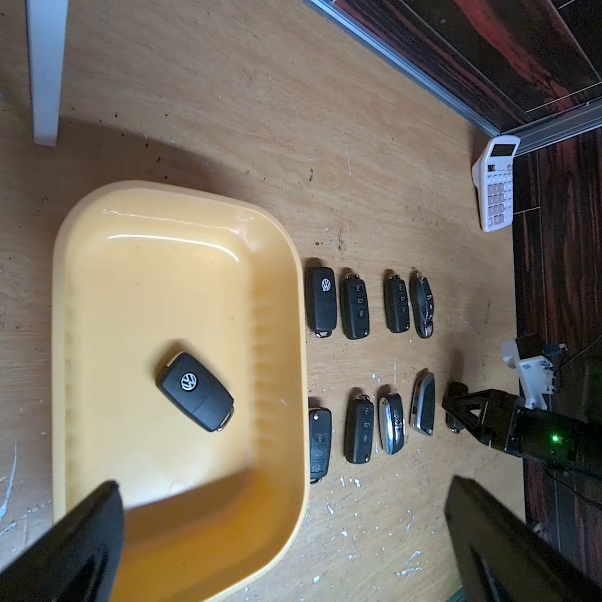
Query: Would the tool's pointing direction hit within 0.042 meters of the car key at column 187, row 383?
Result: Nope
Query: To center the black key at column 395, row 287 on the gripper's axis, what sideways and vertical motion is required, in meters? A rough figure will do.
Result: Right: 0.15 meters, down: 0.09 meters
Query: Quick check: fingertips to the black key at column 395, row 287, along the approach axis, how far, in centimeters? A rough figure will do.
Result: About 33 centimeters
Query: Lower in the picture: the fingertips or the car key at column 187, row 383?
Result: The fingertips
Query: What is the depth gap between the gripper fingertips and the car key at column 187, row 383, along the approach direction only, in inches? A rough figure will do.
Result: About 6 inches
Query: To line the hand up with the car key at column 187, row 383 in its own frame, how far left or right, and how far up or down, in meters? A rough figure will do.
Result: Left: 0.07 meters, down: 0.08 meters
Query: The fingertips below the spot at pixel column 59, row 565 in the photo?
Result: Nope
